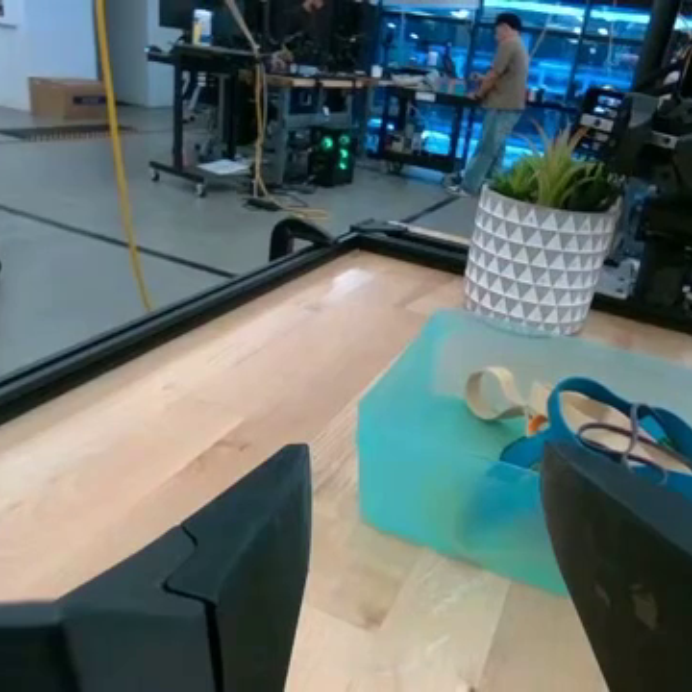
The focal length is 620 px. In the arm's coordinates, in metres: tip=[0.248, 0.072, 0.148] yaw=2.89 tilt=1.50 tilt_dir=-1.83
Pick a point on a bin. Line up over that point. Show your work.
Bin: at (416, 452)
Going straight down, the gripper lands: below the picture
Gap right in the picture ≈ 0.027 m
Gap up in the picture ≈ 0.159 m
Picture right, in the arm's axes = (cos(yaw), sin(yaw)) = (cos(2.89), sin(2.89)) = (-0.969, 0.249)
Picture up, in the arm's axes = (-sin(yaw), cos(yaw)) = (-0.249, -0.969)
Move = gap right × picture right + gap up × picture up = 0.027 × (-0.969, 0.249) + 0.159 × (-0.249, -0.969) = (-0.066, -0.147) m
Goal = tip + move = (0.248, 0.072) + (-0.066, -0.147) = (0.182, -0.075) m
Length of the move = √((-0.066)² + (-0.147)²) = 0.161 m
Lined up before moving (within 0.02 m)? 0.161 ≥ 0.02, so no
